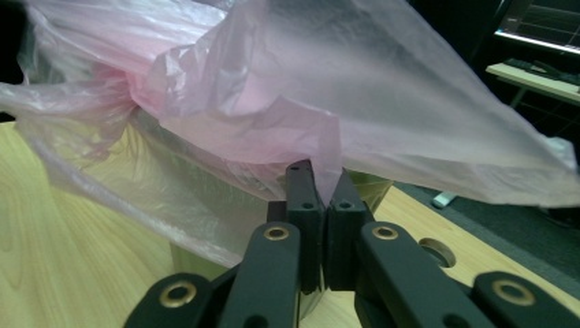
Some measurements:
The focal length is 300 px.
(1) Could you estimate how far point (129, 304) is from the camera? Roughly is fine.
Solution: Roughly 26 cm from the viewpoint.
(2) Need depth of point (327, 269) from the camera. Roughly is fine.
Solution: About 8 cm.
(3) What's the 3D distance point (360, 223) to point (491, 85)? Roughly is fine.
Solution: It's about 184 cm.
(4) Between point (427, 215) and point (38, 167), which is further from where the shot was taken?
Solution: Point (427, 215).
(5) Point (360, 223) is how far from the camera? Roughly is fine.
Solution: 8 cm.
